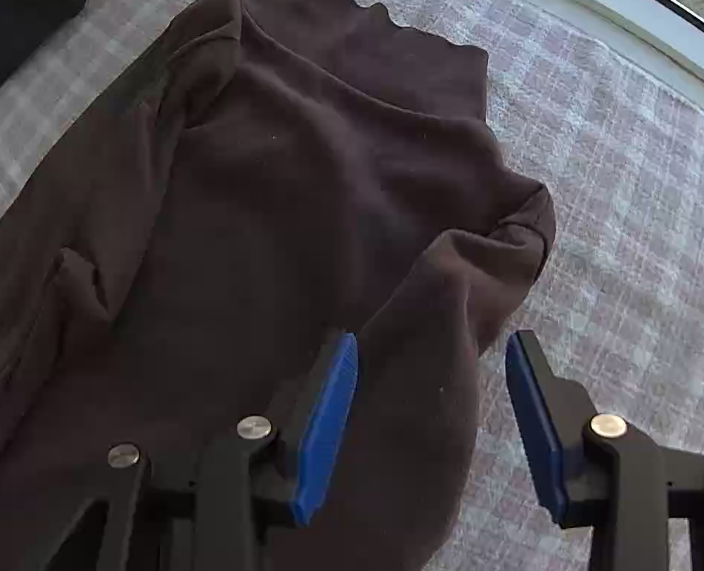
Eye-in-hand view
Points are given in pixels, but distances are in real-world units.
(1) Find the distance between pixel (564,454) and pixel (431,176).
Solution: 19.4 centimeters
(2) Is pixel (654,302) more distant from the camera than 10 centimeters?
Solution: Yes
(3) how far apart pixel (654,302) and pixel (625,342)
Solution: 3.4 centimeters
(4) Need depth of pixel (214,1) from the camera.
Solution: 26.3 centimeters
(5) Determine whether pixel (332,208) or pixel (564,454) is closer to the camera.
Solution: Pixel (564,454)
(6) what is distance of pixel (153,345) to the camera
Solution: 24.0 centimeters
(7) Could you estimate how far pixel (431,176) is from the camera?
Solution: 24.3 centimeters
